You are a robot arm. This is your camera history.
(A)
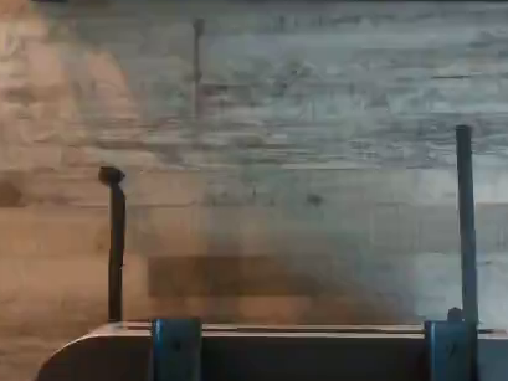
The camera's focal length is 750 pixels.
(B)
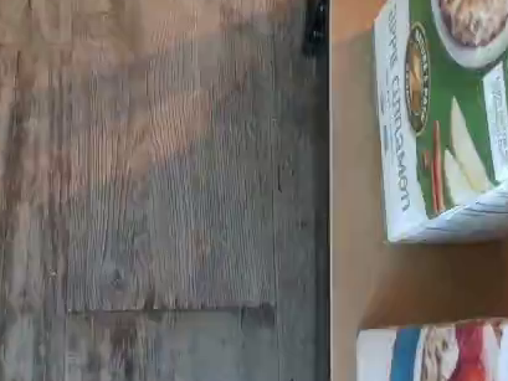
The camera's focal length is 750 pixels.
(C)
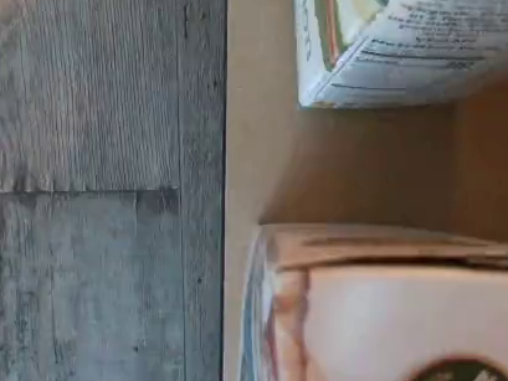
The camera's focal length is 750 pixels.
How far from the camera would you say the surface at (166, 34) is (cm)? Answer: 38.2
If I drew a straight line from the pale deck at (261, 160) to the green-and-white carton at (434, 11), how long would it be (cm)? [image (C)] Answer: 15.4
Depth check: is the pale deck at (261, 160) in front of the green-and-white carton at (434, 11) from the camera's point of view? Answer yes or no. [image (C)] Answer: no
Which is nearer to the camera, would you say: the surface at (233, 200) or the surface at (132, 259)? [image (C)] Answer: surface at (233, 200)
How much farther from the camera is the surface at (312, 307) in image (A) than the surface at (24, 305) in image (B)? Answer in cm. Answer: 70.7
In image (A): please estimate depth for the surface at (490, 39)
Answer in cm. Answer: 117.4
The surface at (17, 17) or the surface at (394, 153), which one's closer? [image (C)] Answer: surface at (394, 153)
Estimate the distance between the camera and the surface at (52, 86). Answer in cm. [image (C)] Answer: 38.0
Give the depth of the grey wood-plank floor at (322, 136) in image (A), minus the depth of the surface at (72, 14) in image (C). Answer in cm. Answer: 80.4
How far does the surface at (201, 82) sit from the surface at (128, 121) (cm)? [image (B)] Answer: 5.5
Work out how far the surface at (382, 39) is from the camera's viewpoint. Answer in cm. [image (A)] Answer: 118.8
